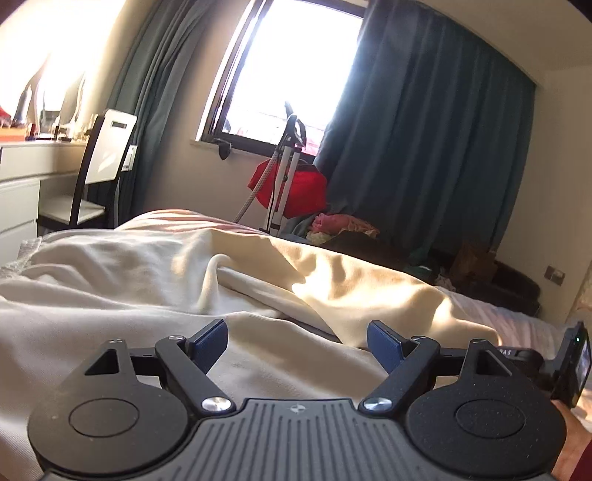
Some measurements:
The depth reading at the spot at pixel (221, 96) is 162.8 cm.
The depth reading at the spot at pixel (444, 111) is 148.7 cm.
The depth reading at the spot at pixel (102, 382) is 5.9 cm.
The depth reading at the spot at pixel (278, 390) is 22.8 cm.
